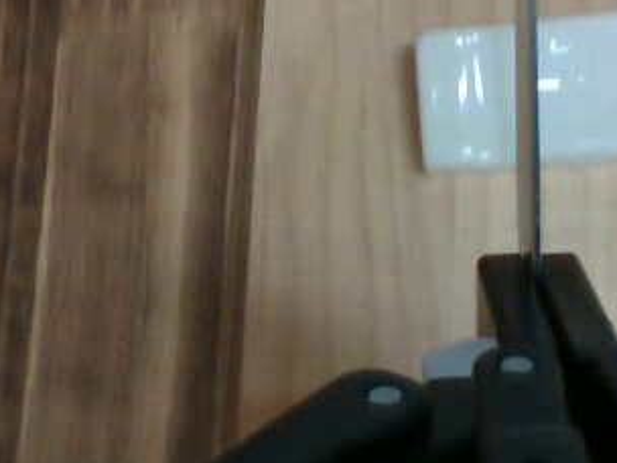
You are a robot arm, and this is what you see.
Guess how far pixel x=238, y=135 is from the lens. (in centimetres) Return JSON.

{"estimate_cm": 29.6}

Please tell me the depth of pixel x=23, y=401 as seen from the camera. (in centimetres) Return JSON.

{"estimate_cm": 29.7}

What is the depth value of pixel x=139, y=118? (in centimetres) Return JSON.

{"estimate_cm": 30.1}

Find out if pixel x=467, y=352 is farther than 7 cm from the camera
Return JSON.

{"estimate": true}

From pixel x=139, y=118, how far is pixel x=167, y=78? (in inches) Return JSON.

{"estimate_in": 0.5}

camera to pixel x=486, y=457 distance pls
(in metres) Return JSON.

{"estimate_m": 0.121}

